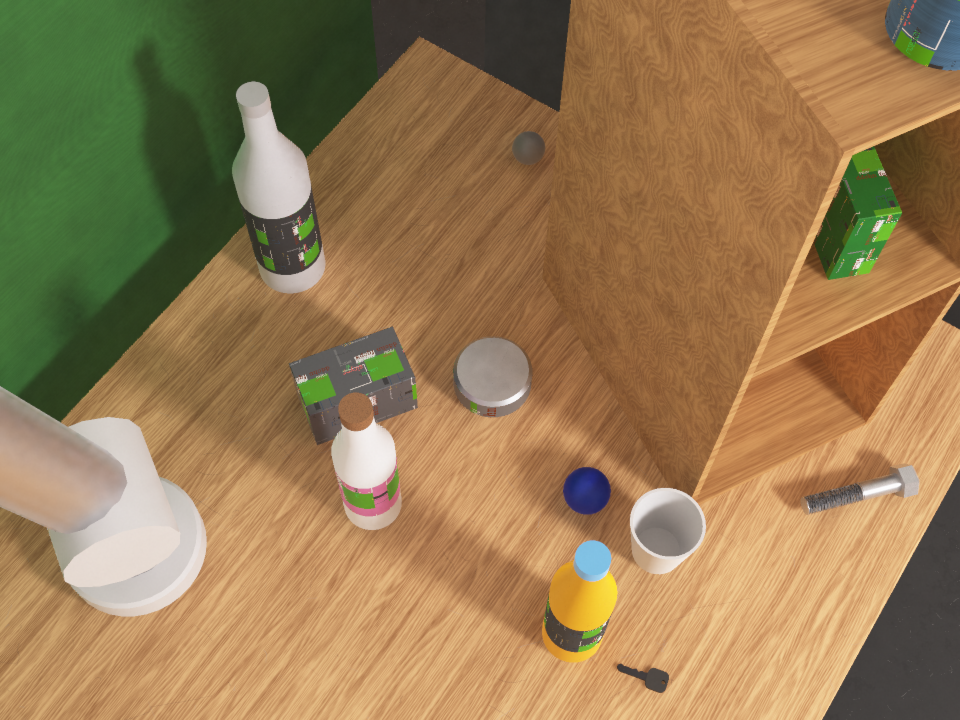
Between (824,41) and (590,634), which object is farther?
(590,634)

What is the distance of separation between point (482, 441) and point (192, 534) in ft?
1.032

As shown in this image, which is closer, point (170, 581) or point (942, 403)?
point (170, 581)

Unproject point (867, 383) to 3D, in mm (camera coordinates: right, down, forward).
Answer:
(404, 24, 1298)

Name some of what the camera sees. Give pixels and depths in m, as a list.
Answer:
- bolt (865, 490): 1.281 m
- box (354, 372): 1.281 m

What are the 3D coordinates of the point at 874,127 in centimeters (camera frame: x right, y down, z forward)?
(24.0, -14.2, 75.8)

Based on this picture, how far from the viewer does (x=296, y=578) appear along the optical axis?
4.125 ft

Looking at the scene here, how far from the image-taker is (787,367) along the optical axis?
136.4cm

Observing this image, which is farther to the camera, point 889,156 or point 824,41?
point 889,156

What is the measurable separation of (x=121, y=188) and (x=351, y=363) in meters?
0.329

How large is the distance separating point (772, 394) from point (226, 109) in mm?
705

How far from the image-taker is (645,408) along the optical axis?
127.6 centimetres

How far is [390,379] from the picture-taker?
4.192ft

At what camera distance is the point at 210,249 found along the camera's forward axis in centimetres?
159.6

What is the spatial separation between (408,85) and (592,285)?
0.435 meters

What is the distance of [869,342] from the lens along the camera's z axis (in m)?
1.260

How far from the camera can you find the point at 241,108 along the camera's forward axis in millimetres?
1163

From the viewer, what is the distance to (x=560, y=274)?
1357 millimetres
